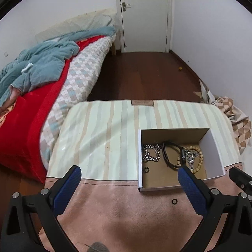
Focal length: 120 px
1. How far does the bed seen at (x=81, y=74) lie from the point of view of this shot?
55.2cm
2. What's the depth of the blue-green cover seen at (x=39, y=64) in this frame?
48.4cm
3. Not the pixel distance, the real one: how far is the blue-green cover seen at (x=39, y=64) from the bed seen at (x=81, y=74)?
29.7cm
